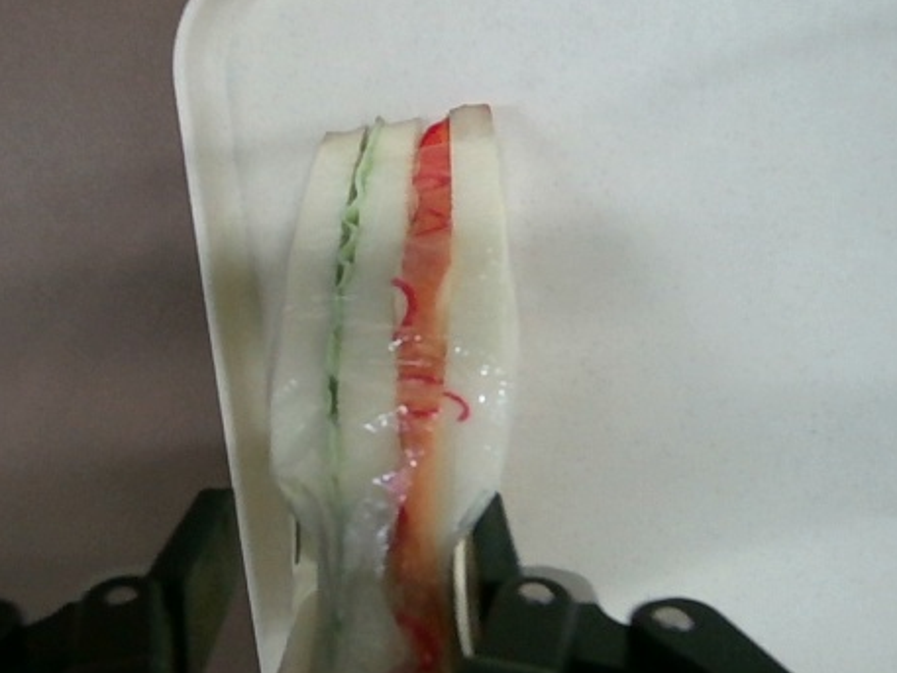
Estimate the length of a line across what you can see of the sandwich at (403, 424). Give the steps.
Actual size ≈ 4.7 cm
Opposite edges: (270, 415), (507, 432)
Size in the image = √((507 − 270)² + (432 − 415)²) = 238 px
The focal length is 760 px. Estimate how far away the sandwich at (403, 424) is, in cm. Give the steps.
Depth = focal length × actual size ÷ size in the image = 760 × 4.7 ÷ 238 = 15.0 cm
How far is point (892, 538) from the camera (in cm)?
20.9
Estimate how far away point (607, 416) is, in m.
0.213
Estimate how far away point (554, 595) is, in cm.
11.5
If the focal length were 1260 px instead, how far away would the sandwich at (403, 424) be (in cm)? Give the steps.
Depth = focal length × actual size ÷ size in the image = 1260 × 4.7 ÷ 238 = 24.9 cm
